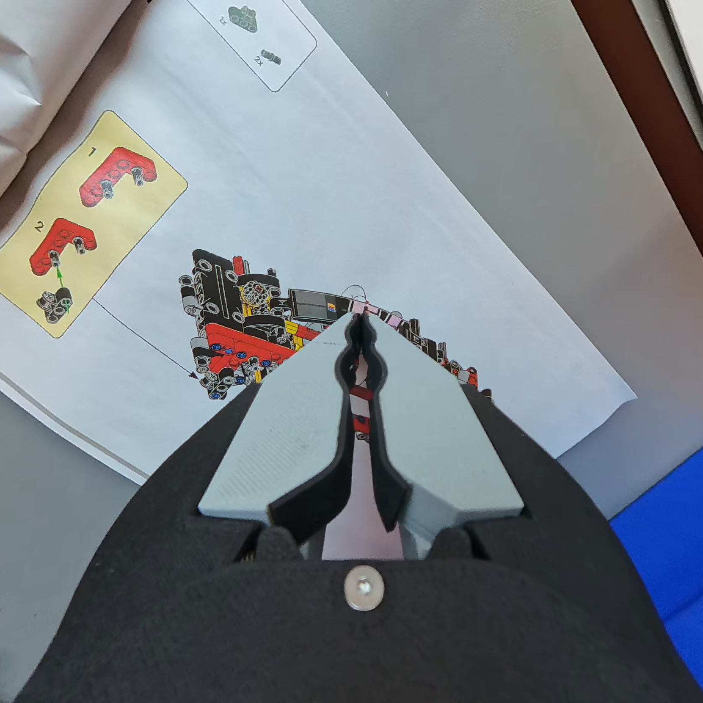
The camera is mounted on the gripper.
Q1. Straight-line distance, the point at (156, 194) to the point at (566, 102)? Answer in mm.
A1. 169

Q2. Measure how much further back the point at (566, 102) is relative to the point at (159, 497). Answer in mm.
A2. 71

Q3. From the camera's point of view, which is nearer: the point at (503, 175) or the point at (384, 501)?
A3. point at (384, 501)

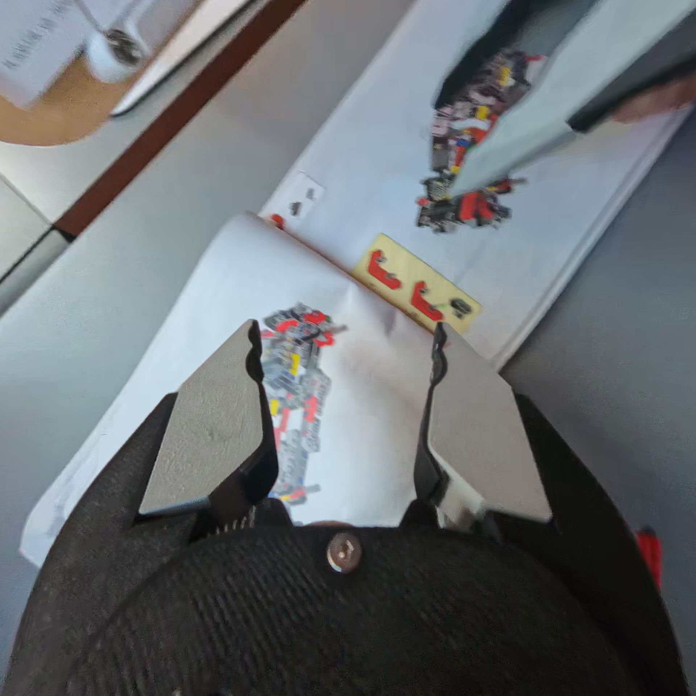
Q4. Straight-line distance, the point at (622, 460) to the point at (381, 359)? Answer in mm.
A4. 176

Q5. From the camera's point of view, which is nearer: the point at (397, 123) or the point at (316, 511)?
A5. point at (316, 511)

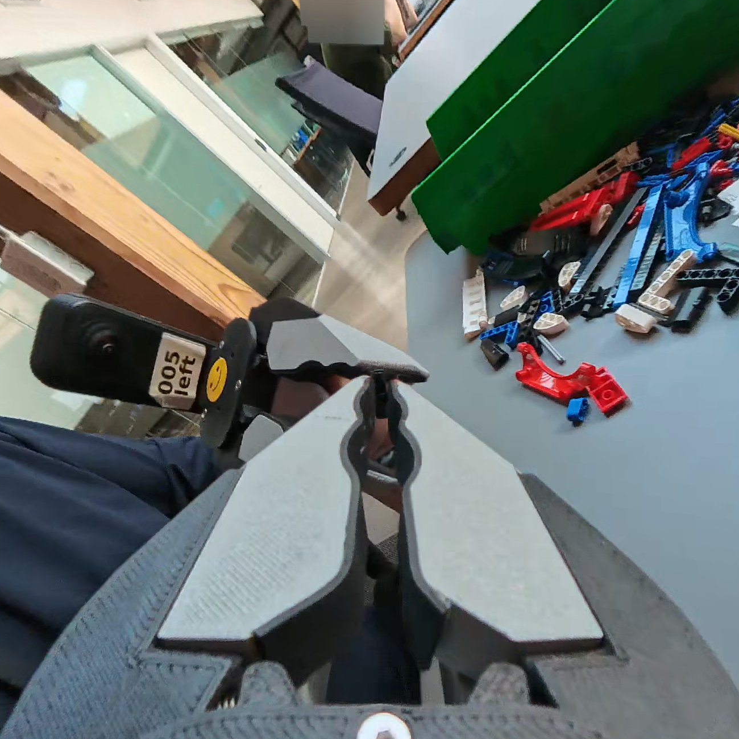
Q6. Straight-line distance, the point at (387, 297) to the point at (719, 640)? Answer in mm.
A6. 2809

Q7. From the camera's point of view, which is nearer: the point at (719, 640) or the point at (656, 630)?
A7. point at (656, 630)

